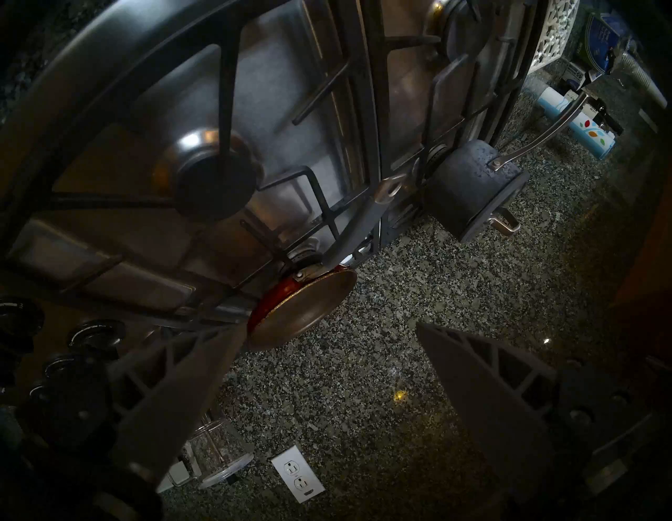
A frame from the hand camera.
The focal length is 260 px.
Compute the depth difference, point <508, 104> minus point <361, 177>. I need it in cm. Digits only.
Answer:
6.6
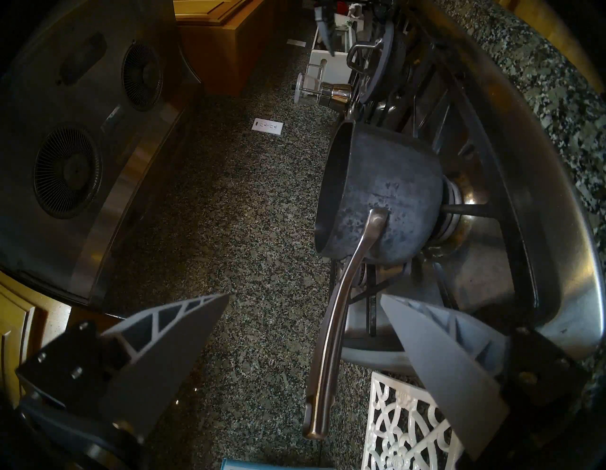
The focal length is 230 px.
Compute the depth difference, point <282, 259> minus point <504, 277>. I need it in cm. Digits only.
Answer:
48.7
